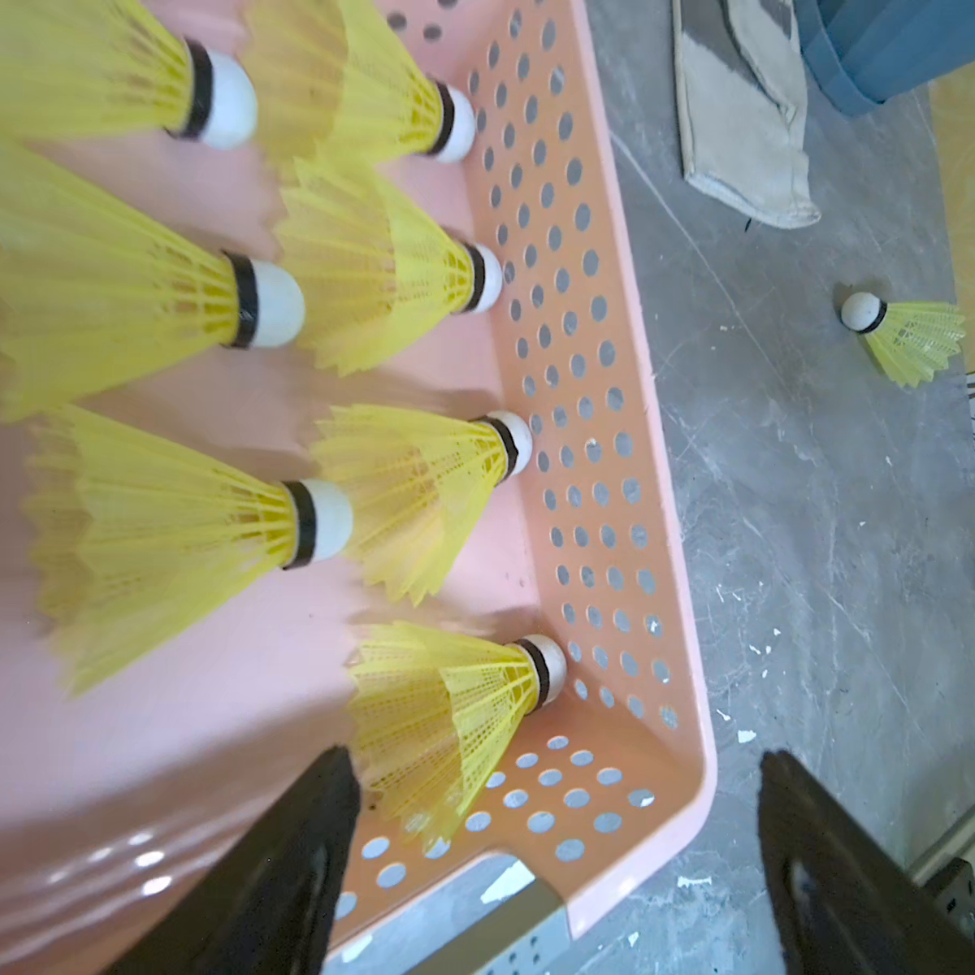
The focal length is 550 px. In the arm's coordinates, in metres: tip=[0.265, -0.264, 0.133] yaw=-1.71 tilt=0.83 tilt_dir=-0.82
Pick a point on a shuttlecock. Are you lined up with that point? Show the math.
Shuttlecock: pixel (442, 702)
Going straight down, the gripper lands at: (350, 665)
Gap right in the image ≈ 0.020 m
Gap up in the image ≈ -0.008 m
Image right, in the arm's axes = (cos(yaw), sin(yaw)) = (cos(-1.71), sin(-1.71)) = (-0.139, -0.990)
Image up, in the arm's axes = (-sin(yaw), cos(yaw)) = (0.990, -0.139)
Move = gap right × image right + gap up × image up = 0.020 × (-0.139, -0.990) + (-0.008) × (0.990, -0.139) = (-0.011, -0.019) m
New position = tip + move = (0.265, -0.264) + (-0.011, -0.019) = (0.254, -0.283) m
Distance to move = √((-0.011)² + (-0.019)²) = 0.022 m
Lined up (within 0.02 m)? 0.022 ≥ 0.02, so no
